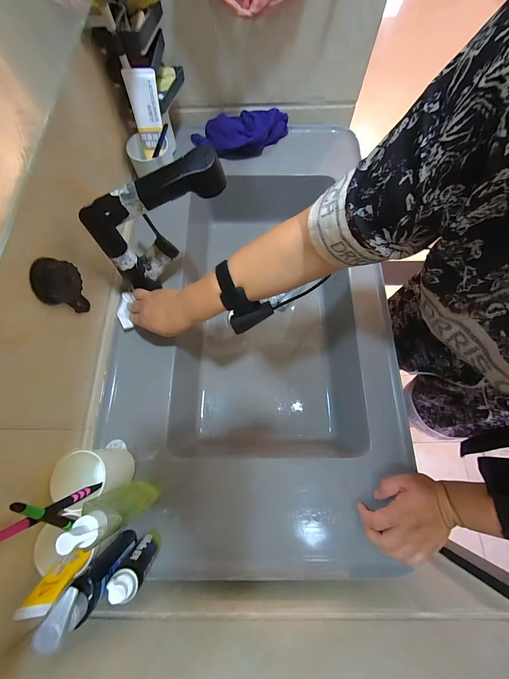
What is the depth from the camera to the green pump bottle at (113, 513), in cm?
31.8
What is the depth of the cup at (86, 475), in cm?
36.9
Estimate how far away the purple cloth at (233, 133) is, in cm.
62.3
